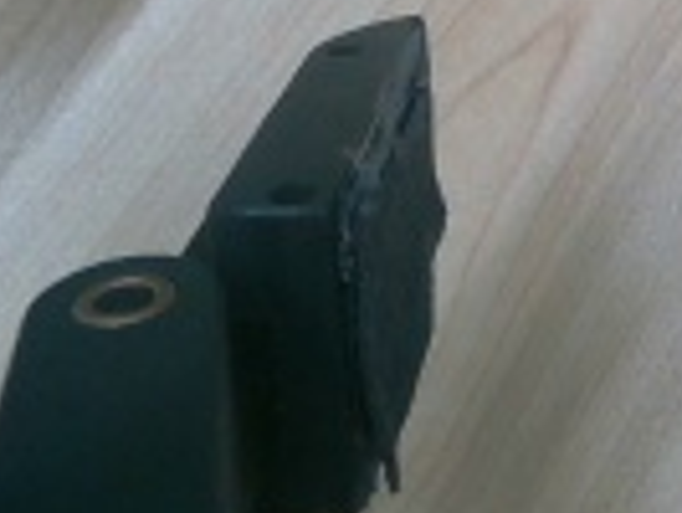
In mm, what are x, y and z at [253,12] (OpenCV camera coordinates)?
(-11, -33, 154)

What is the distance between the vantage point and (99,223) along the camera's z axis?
0.152m

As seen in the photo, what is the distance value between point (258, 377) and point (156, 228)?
0.241ft

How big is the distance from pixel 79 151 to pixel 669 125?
0.256 ft

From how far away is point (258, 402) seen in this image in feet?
0.270

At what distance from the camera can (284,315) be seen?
0.079 metres

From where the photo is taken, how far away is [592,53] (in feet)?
0.493

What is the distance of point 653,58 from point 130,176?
7.2 cm

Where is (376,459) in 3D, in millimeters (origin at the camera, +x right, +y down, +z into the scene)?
(3, 15, 85)

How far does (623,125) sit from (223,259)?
3.40 inches

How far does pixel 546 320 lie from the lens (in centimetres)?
14.7

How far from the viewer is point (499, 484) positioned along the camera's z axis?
0.146 meters

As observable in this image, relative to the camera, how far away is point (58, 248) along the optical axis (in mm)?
152

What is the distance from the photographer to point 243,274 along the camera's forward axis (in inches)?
3.08

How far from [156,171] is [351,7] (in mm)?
33

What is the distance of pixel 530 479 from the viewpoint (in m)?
0.145

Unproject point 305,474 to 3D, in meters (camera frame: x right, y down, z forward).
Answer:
(-0.002, 0.015, 0.084)
